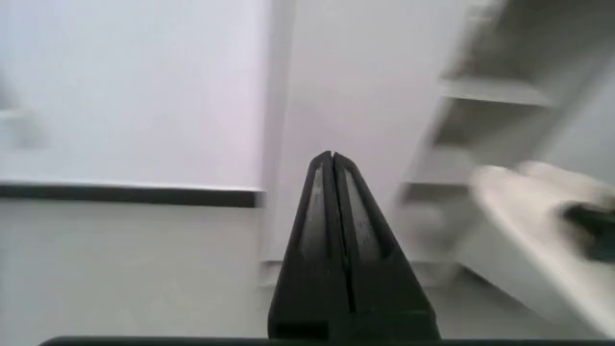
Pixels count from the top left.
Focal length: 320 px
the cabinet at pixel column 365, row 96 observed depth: 13.7 inches.
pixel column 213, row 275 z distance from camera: 29.9 inches.
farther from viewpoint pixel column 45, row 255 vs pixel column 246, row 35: Pixel column 45, row 255.
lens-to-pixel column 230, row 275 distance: 30.1 inches.
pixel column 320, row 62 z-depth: 12.4 inches.
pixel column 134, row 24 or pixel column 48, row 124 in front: Pixel column 134, row 24.
